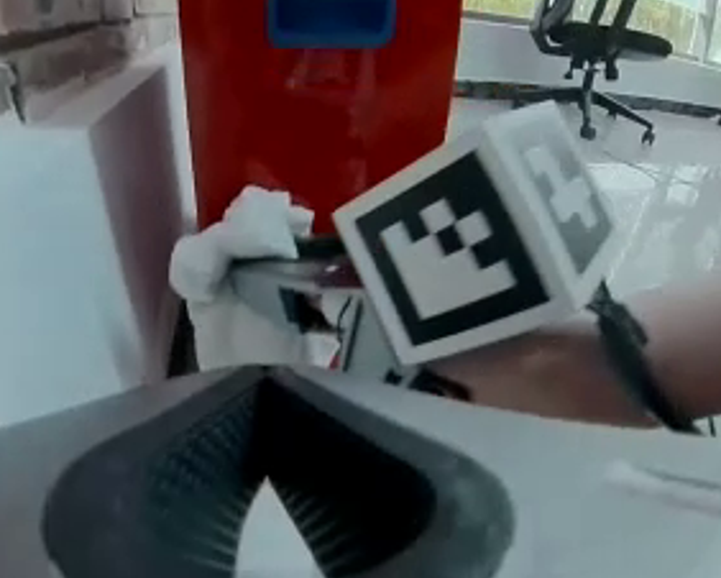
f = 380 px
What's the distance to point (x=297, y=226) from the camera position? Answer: 25.0cm
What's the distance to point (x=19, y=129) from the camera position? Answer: 16.0cm
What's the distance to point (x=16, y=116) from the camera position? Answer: 15.8cm
